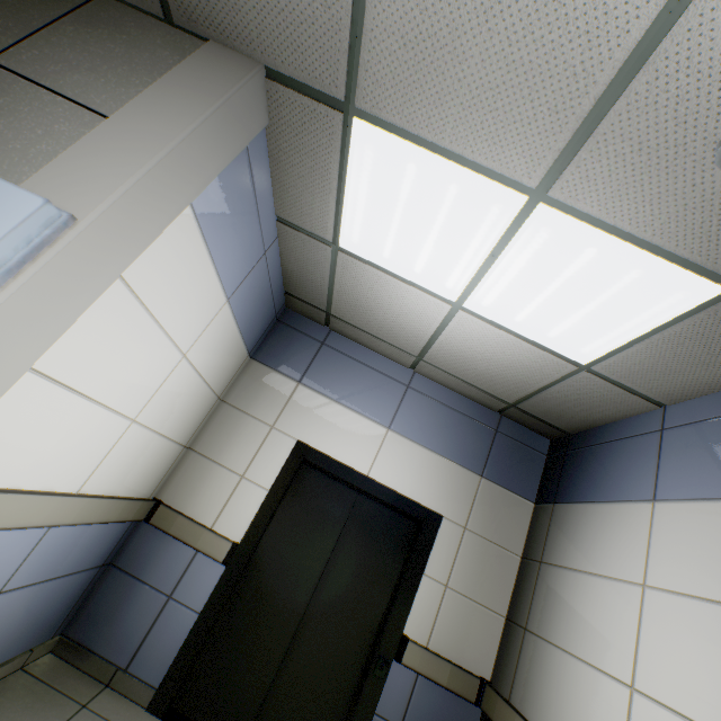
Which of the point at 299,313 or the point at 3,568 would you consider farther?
the point at 299,313

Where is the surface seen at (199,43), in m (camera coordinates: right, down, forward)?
(-0.80, -1.59, 1.80)

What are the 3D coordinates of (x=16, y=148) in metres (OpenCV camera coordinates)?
(-1.35, -0.83, 1.42)

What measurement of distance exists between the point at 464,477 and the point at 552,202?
2562mm

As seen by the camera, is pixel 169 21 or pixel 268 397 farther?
pixel 268 397

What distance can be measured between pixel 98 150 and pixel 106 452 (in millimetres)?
1598

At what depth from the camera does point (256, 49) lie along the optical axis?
1714mm

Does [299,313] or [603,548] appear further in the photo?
[299,313]

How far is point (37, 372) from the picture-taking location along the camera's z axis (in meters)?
1.44

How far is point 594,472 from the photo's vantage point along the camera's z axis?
9.43 ft

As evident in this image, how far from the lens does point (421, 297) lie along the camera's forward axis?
8.93 feet

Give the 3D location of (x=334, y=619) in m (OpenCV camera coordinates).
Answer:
(-0.22, 2.14, 2.98)

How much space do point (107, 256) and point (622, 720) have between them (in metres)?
3.26

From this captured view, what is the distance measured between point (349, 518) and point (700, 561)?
2.37 meters

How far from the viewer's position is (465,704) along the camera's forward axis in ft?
9.16

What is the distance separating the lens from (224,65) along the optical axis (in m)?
1.72

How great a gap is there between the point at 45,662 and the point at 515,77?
4307 millimetres

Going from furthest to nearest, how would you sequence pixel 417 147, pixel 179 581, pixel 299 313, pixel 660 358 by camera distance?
pixel 299 313, pixel 179 581, pixel 660 358, pixel 417 147

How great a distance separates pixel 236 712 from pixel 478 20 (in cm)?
429

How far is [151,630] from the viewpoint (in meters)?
2.71

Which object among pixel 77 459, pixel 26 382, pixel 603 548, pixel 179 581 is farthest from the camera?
pixel 179 581

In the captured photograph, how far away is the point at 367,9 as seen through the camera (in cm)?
139

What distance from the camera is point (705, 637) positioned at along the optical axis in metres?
1.66
